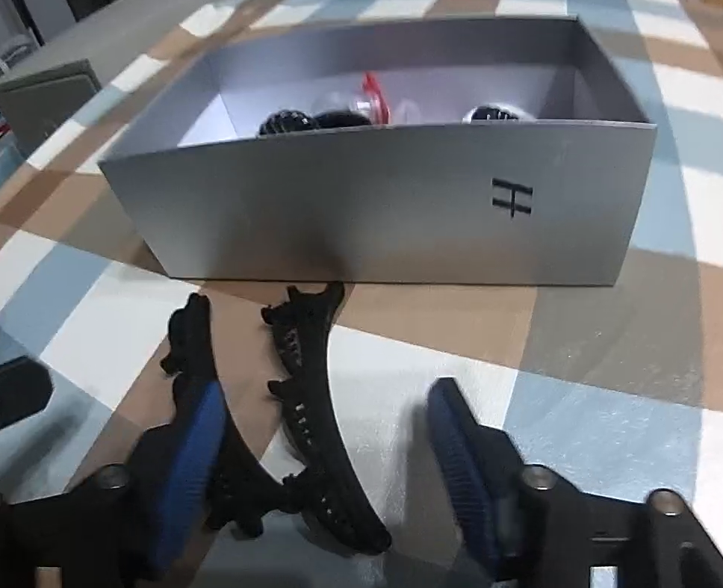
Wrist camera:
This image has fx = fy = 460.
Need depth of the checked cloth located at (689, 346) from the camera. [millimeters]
That's 126 mm.
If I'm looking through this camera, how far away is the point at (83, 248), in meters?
That's 0.222 m.
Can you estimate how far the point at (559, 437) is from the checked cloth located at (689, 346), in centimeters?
They're about 5.8 cm apart.
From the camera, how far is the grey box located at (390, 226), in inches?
Roughly 5.7 in.
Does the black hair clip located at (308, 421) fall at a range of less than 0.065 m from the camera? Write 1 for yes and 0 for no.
0
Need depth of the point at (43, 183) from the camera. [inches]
It's roughly 11.6 in from the lens.
